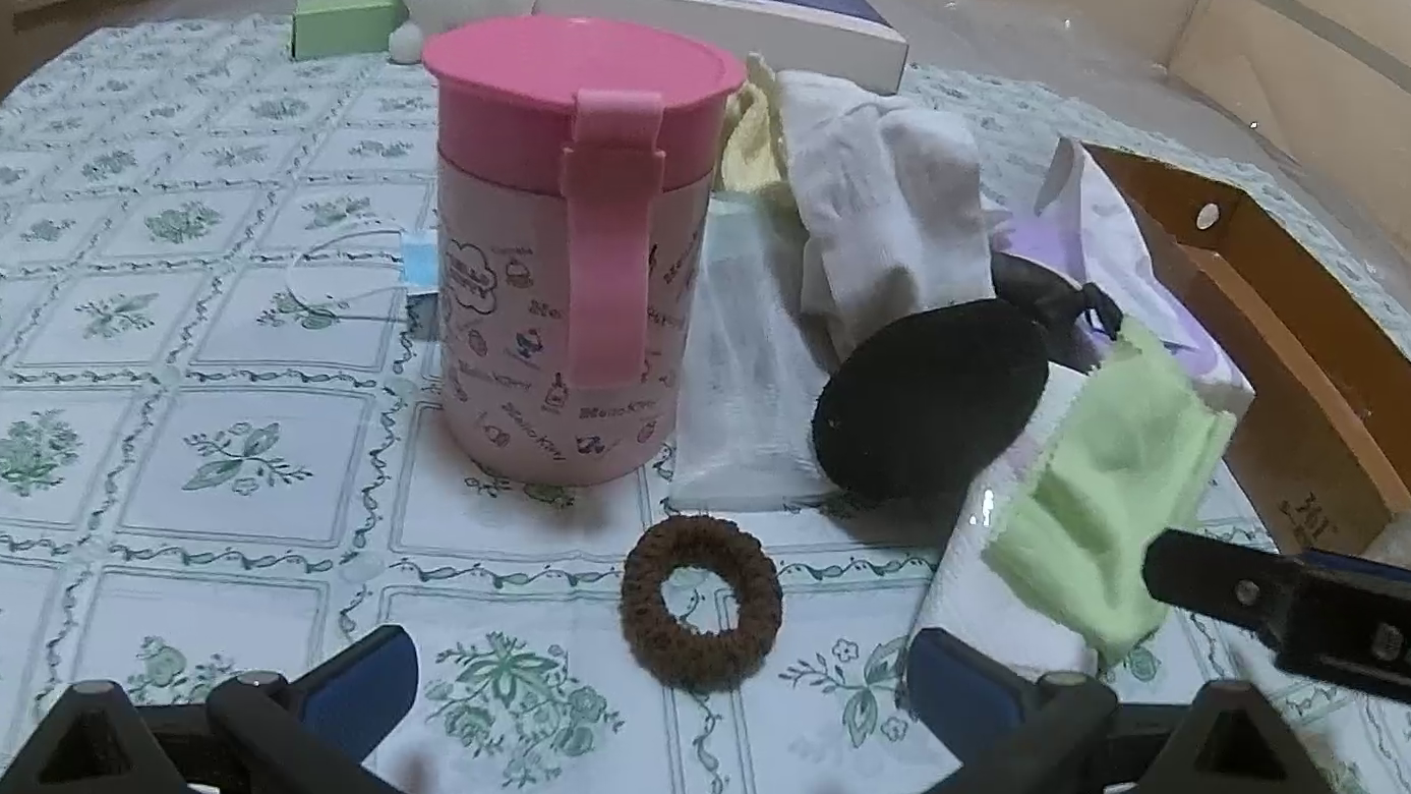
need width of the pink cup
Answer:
0.075 m
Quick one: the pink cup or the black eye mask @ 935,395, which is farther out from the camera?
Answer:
the black eye mask
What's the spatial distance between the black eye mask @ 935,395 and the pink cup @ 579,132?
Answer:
0.142 m
